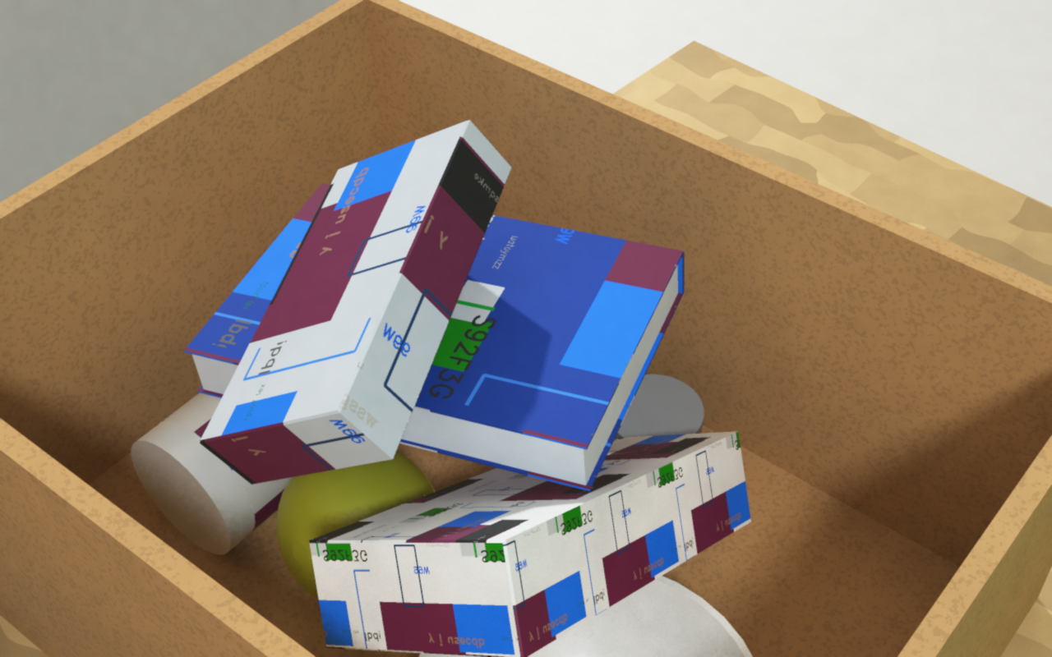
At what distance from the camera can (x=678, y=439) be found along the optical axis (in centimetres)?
60.1

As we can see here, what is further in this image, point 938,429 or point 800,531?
point 800,531

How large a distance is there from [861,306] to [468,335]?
6.67 inches

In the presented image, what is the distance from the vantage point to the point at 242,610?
1.387 ft

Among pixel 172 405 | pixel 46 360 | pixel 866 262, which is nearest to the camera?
pixel 866 262

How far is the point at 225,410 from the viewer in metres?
0.515

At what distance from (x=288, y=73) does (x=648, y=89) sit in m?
0.326

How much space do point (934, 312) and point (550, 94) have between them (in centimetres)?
19.9

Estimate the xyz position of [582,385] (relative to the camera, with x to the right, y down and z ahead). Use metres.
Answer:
(0.021, 0.022, 0.520)

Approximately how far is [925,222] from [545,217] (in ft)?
0.861

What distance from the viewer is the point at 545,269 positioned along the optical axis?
0.573m

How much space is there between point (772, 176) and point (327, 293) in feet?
0.631

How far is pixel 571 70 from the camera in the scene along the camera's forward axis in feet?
6.995

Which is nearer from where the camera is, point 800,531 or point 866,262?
point 866,262

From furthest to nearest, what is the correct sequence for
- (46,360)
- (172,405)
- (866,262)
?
1. (172,405)
2. (46,360)
3. (866,262)

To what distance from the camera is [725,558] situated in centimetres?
63.9

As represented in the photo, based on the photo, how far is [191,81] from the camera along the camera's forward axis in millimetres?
1094

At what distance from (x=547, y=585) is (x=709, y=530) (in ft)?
0.399

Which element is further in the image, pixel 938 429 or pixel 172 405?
pixel 172 405

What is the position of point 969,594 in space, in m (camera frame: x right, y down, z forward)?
(0.137, 0.082, 0.425)

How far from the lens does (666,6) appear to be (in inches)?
89.06

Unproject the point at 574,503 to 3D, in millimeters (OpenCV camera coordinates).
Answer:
(17, 63, 493)

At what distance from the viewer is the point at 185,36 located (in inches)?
42.02
